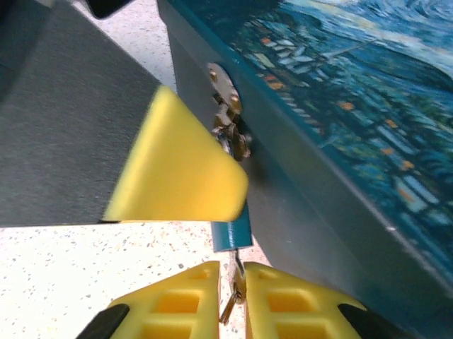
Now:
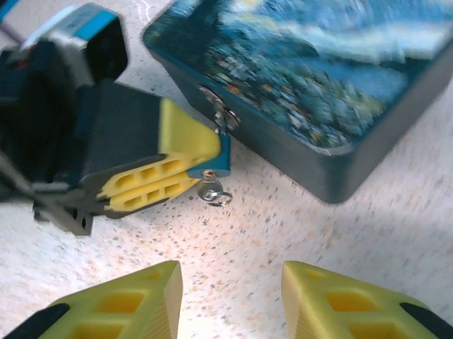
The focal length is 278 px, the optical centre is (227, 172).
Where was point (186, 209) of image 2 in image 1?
hidden
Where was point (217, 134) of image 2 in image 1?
moved
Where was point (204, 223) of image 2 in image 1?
hidden
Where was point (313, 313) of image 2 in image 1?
on the gripper
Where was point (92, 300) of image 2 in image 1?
on the gripper
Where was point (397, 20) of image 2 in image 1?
out of view
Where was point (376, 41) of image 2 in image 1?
out of view
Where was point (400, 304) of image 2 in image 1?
on the gripper
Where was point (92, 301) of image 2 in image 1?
on the gripper
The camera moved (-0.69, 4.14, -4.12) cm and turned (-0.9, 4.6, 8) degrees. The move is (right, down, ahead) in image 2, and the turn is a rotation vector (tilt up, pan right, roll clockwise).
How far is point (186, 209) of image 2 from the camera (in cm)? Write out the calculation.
Match in image 1: hidden, so can't triangulate
Depth by eye ~ 21.2 cm
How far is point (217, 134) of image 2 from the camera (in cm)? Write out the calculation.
Match in image 1: it moved, so can't triangulate
Depth by eye ~ 16.0 cm
